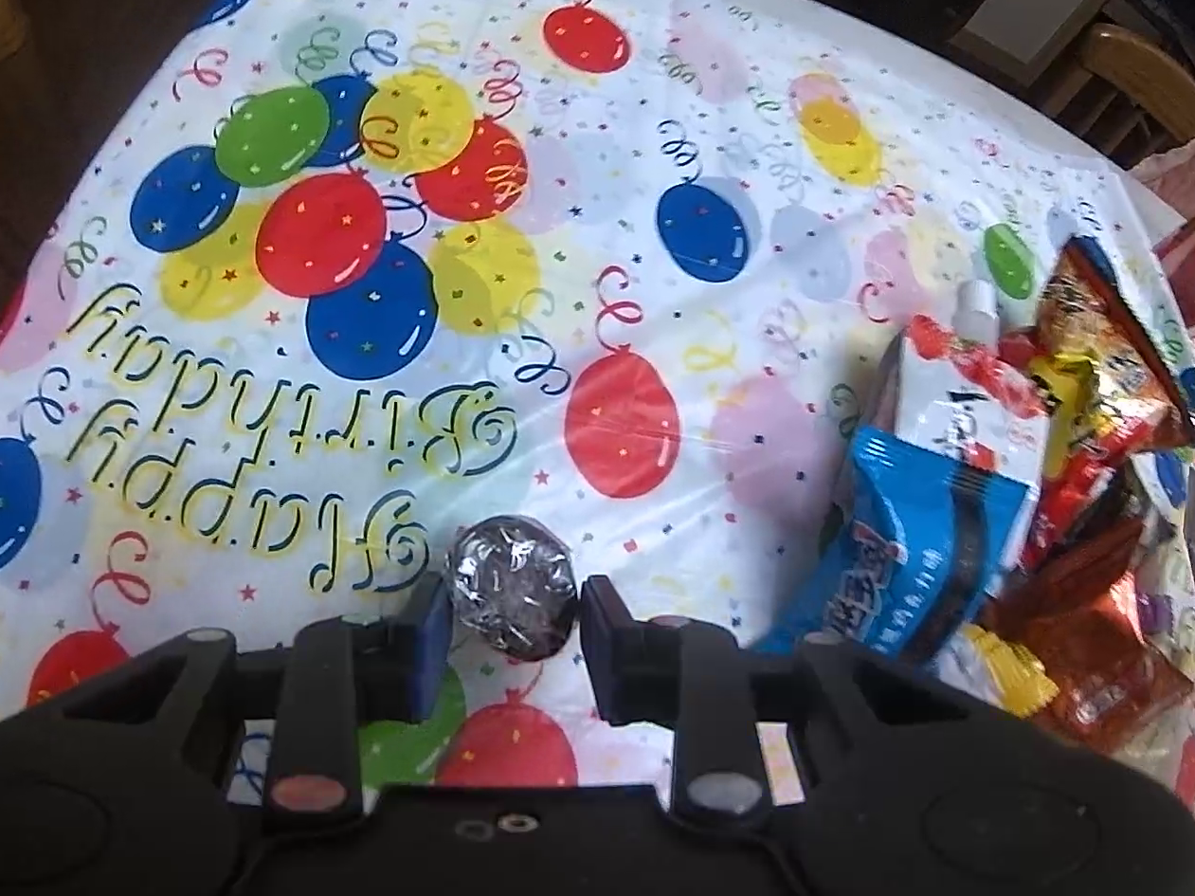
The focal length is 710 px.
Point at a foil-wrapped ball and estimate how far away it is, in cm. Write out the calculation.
Pixel: (511, 569)
Edge pixels: (512, 515), (512, 656)
Apparent size = 656 - 515 = 141 px
Actual size ≈ 3.1 cm
Depth = focal length · actual size / apparent size = 710 · 3.1 / 141 = 15.6 cm
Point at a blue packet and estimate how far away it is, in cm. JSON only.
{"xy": [911, 565], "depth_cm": 16.5}
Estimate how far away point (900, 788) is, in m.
0.05
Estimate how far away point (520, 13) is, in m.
0.28
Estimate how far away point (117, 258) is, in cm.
21.3
